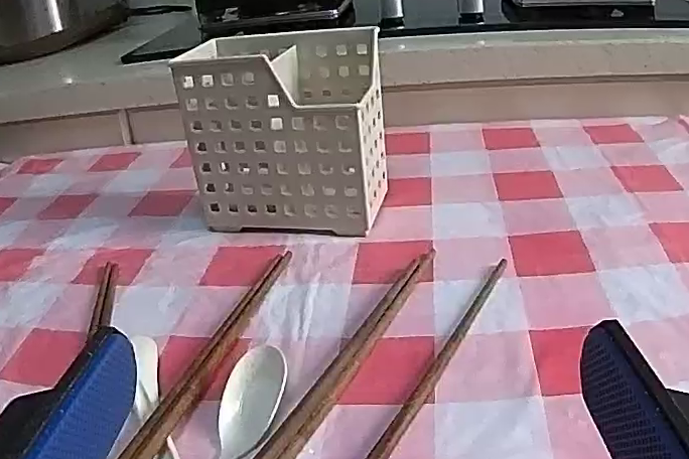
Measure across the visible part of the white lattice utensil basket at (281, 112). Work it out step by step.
Actual span ≈ 16.3 cm
Edges: (273, 34), (286, 229)
Span in the image = √((286 − 273)² + (229 − 34)²) = 195 px
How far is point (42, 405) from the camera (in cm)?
8.2
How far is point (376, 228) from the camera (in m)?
0.491
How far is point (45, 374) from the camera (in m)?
0.347
